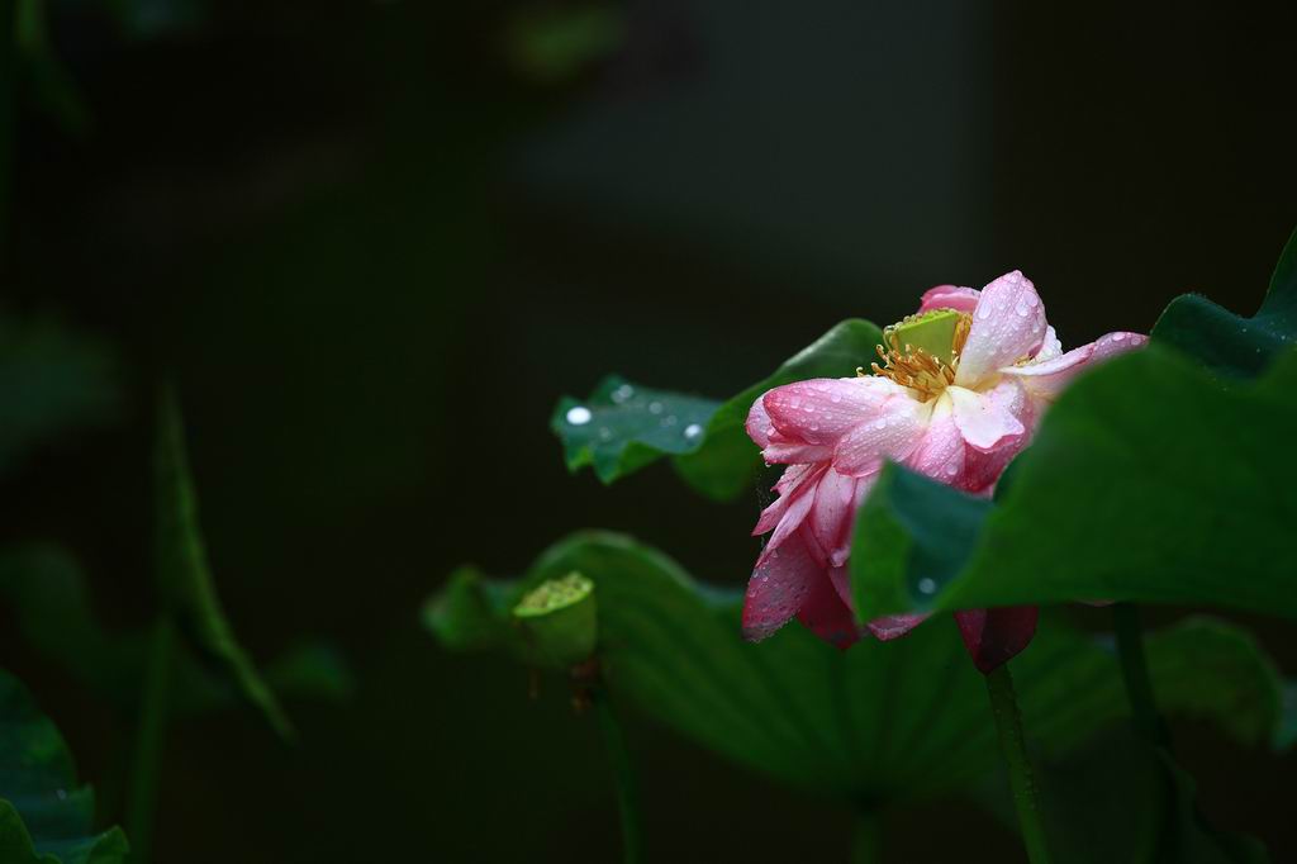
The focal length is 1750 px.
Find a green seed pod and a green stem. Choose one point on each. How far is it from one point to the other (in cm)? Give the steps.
Green seed pod: at (559, 622), depth ≈ 76.4 cm
Green stem: at (1017, 763), depth ≈ 67.0 cm
Offset in the image plane ≈ 18.5 cm
Depth offset = 76.4 - 67.0 = 9.4 cm
Straight-line distance = √(offset in the image plane² + depth offset²) = √(18.5² + 9.4²) = 20.8 cm
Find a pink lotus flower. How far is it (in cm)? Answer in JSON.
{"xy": [907, 431], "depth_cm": 64.2}
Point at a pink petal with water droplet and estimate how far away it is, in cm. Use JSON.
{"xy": [1072, 364], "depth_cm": 64.5}
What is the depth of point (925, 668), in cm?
94.1
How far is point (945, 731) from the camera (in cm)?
95.8
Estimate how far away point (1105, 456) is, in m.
0.56
